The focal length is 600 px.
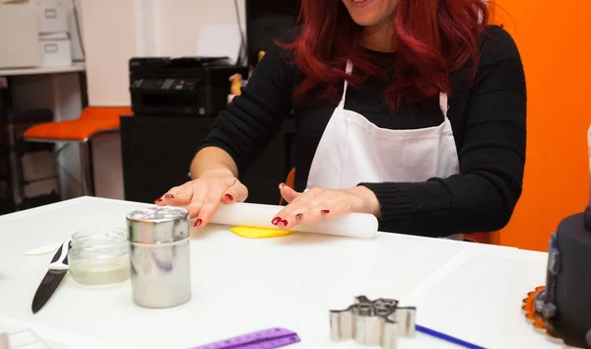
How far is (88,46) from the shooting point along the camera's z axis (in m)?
3.37

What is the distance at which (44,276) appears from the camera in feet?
2.46

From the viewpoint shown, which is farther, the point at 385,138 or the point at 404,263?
the point at 385,138

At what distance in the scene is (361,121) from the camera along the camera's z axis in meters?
1.28

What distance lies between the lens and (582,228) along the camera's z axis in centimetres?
55

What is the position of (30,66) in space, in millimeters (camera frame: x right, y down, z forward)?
(-1480, -601, 3344)

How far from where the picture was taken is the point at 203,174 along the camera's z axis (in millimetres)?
1158

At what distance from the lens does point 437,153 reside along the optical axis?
126 centimetres

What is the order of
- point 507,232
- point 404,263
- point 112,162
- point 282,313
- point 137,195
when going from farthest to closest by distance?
point 112,162
point 137,195
point 507,232
point 404,263
point 282,313

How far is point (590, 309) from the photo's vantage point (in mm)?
528

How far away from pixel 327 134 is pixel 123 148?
1.85m

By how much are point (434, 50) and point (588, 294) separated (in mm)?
812

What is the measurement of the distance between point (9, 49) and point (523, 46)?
262cm

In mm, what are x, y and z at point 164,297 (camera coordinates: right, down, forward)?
(-141, 131, 642)

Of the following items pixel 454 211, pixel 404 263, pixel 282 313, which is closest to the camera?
pixel 282 313

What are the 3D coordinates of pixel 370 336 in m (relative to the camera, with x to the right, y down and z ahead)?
(0.07, 0.15, 0.55)

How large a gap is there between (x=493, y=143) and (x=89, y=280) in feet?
2.61

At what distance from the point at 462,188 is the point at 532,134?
101cm

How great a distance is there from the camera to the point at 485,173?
113 centimetres

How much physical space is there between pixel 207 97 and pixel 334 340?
2.23 m

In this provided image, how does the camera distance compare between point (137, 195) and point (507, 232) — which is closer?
point (507, 232)

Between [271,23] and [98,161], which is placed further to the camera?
[98,161]

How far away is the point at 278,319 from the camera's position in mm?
621
